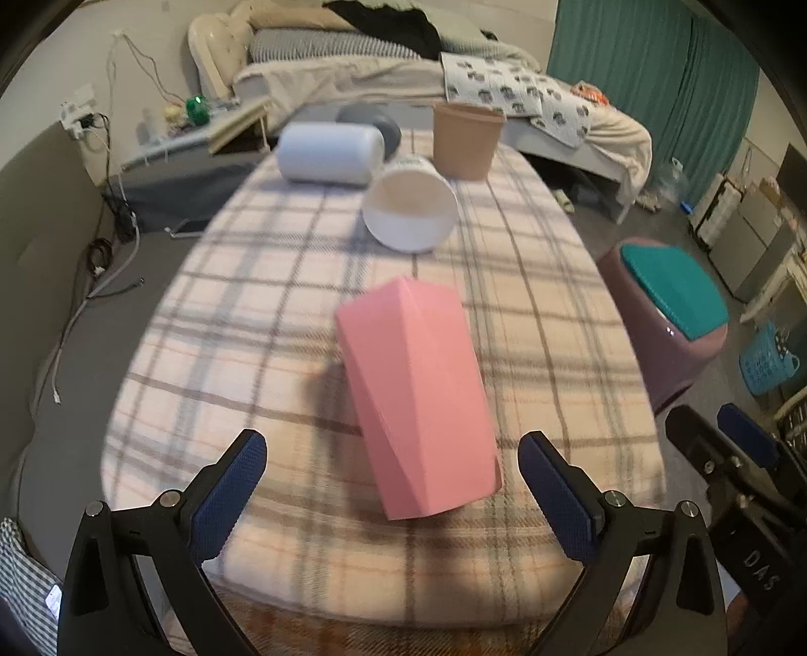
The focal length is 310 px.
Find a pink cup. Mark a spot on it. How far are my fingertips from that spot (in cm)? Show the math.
Where the fingertips would meet: pixel (391, 426), depth ≈ 13.1 cm
Pink cup: pixel (418, 398), depth ≈ 11.8 cm
Ahead = object depth - fingertip depth = 11.8 - 13.1 = -1.3 cm
Right of the fingertips ≈ 1.0 cm
Down from the fingertips ≈ -1.5 cm
Distance = sqrt(ahead^2 + right^2 + down^2) = sqrt((-1.3)^2 + 1.0^2 + (-1.5)^2) = 2.2 cm
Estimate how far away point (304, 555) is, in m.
0.123
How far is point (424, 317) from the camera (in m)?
0.129
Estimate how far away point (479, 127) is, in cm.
27.1
